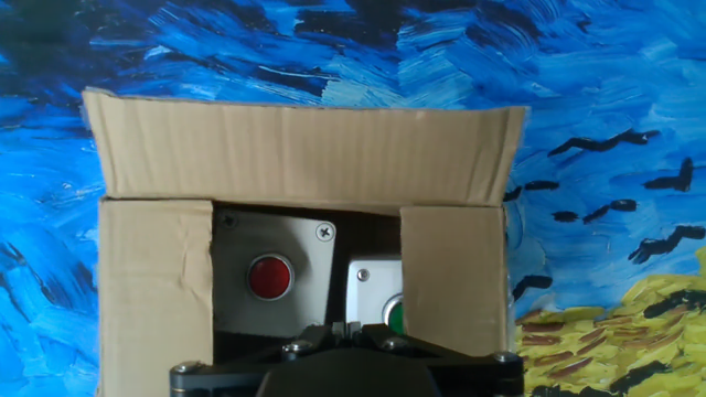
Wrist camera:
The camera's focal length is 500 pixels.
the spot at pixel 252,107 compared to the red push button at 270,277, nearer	The spot at pixel 252,107.
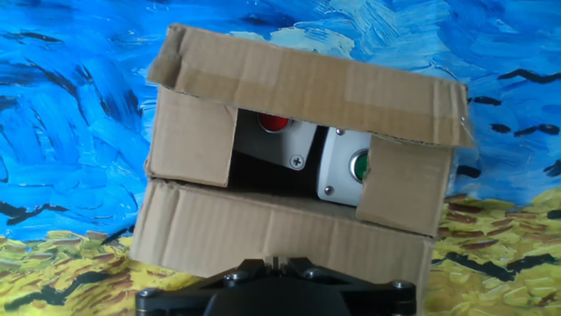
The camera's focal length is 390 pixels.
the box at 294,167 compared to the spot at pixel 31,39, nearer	The box at 294,167.
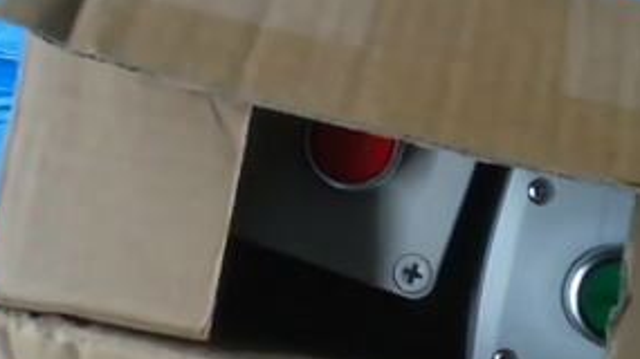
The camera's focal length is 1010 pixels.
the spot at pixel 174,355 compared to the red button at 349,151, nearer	The spot at pixel 174,355.
